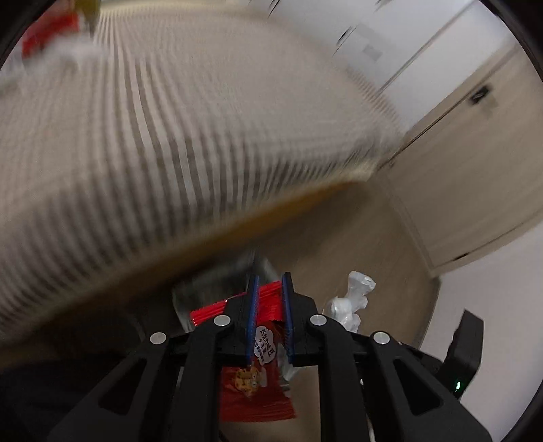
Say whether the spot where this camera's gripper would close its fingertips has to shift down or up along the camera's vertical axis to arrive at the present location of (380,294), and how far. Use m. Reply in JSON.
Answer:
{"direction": "down", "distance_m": 0.274}

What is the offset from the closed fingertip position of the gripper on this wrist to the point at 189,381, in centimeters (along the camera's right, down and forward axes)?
(-2.3, 1.0, -8.6)

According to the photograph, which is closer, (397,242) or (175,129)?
(175,129)

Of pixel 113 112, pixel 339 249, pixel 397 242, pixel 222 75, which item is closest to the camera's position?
pixel 113 112

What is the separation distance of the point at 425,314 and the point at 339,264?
0.809 meters

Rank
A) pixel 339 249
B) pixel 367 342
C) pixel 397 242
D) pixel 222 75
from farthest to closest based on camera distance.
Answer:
1. pixel 397 242
2. pixel 339 249
3. pixel 222 75
4. pixel 367 342

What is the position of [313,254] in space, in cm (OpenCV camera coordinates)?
(15.8, 9.8, 75.4)

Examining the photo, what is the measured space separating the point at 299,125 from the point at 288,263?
53.8cm

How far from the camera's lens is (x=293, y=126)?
0.199 m

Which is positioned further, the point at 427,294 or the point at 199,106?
the point at 427,294

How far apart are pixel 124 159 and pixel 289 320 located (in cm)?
12.6

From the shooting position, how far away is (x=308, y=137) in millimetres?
208

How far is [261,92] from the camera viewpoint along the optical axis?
0.665ft

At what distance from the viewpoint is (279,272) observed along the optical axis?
2.171 ft

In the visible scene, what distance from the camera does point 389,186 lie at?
1.235m

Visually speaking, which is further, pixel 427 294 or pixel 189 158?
pixel 427 294

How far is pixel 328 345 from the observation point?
0.199 ft

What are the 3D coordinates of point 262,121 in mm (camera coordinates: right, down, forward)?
(-8, -99, 177)

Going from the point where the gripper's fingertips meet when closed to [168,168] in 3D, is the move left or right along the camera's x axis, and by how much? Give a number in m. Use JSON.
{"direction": "left", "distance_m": 0.068}

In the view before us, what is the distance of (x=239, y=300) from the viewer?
0.092 meters

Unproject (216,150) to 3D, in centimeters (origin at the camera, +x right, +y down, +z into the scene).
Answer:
(-4.1, -5.7, 14.3)

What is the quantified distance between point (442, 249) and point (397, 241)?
456mm

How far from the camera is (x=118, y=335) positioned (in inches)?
14.58

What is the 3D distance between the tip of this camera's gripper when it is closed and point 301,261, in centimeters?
60.3

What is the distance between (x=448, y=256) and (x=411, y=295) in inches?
20.45

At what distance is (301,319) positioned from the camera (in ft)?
0.262

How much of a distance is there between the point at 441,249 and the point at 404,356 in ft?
5.112
